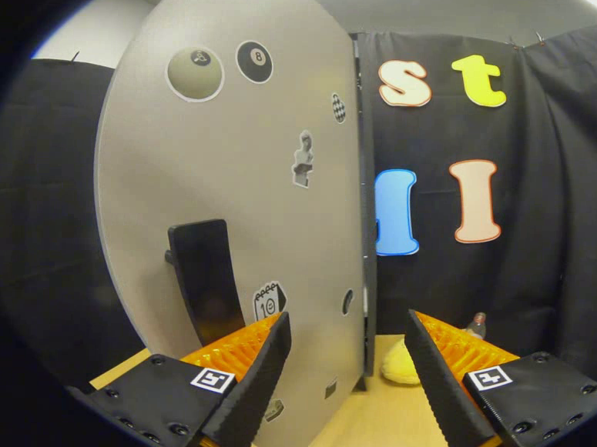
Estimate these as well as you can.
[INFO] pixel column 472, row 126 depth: 598 millimeters
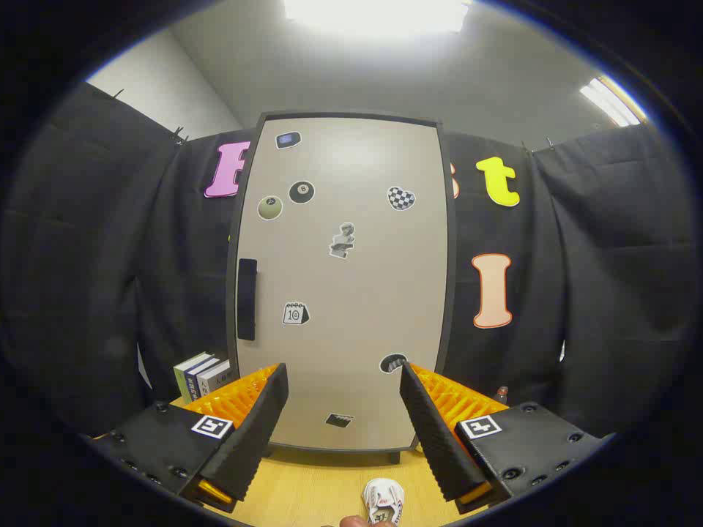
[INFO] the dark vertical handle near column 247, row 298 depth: 344 millimeters
